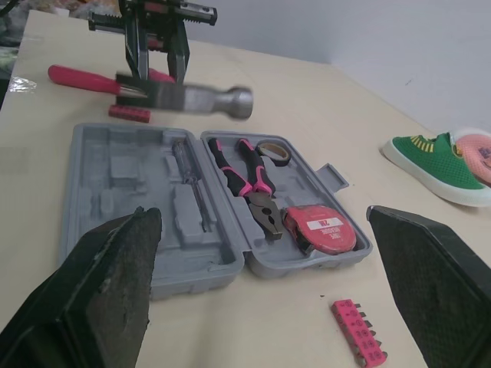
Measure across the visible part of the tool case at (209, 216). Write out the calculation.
True span ≈ 25.3 cm
Edges: (63, 207), (357, 226)
Span in the image = √((357 - 63)² + (226 - 207)²) = 295 px
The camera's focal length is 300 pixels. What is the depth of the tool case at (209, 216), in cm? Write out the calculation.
Depth = focal length · true span / span in the image = 300 · 25.3 / 295 = 25.7 cm
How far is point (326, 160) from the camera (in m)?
0.422
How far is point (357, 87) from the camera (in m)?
0.810
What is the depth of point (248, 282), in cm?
22.5
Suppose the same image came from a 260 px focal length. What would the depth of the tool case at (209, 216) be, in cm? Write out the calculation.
Depth = focal length · true span / span in the image = 260 · 25.3 / 295 = 22.3 cm
